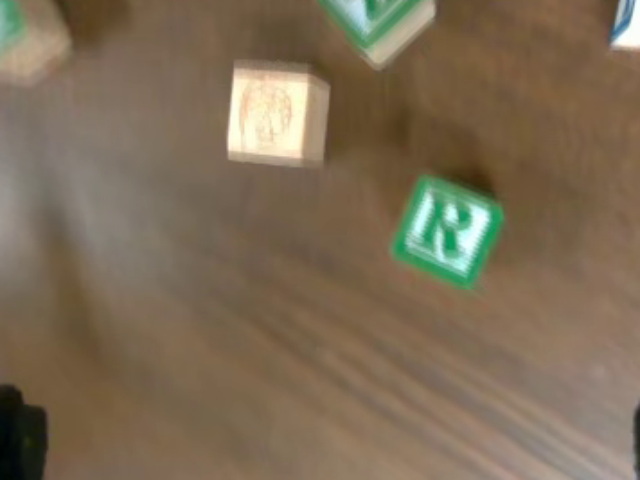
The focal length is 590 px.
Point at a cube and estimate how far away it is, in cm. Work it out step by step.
Position in the image: (277, 105)
Opposite edges: (231, 109), (326, 118)
Span in the image = √((326 - 231)² + (118 - 109)²) = 95 px
True span ≈ 3.6 cm
Depth = focal length × true span / span in the image = 590 × 3.6 / 95 = 22.4 cm
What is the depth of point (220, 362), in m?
0.26
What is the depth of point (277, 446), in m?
0.25
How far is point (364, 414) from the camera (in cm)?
24.1
